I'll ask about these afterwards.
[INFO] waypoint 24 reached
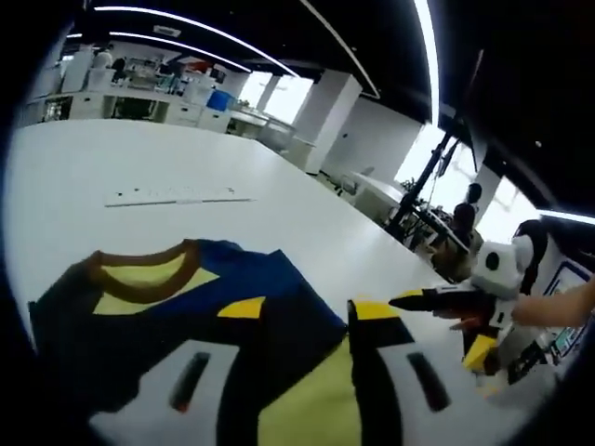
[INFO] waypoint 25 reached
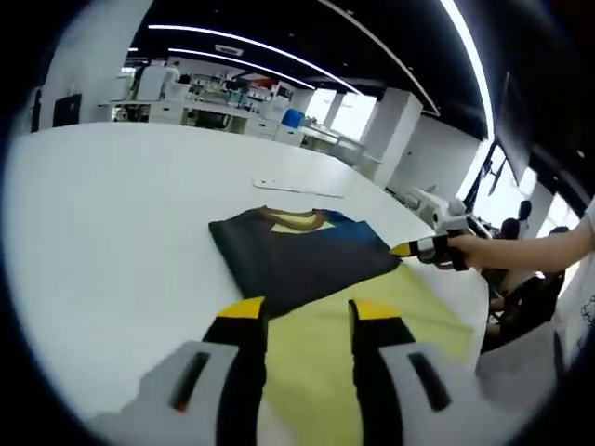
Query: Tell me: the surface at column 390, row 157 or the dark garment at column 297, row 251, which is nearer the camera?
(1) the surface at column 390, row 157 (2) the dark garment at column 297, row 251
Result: 2
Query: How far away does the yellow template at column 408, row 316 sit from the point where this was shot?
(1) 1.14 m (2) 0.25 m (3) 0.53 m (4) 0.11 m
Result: 2
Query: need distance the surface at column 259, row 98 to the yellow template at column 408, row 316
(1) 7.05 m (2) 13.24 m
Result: 1
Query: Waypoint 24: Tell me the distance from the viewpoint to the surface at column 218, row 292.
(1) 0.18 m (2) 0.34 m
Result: 1
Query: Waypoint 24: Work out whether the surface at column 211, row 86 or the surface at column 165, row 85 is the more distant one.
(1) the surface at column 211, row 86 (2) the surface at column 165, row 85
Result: 2
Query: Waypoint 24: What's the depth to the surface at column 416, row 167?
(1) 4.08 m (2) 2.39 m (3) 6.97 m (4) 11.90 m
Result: 1
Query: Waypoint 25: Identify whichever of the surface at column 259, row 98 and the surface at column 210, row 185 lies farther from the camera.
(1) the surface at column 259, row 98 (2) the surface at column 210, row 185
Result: 1
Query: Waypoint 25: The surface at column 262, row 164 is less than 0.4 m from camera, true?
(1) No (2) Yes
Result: 1
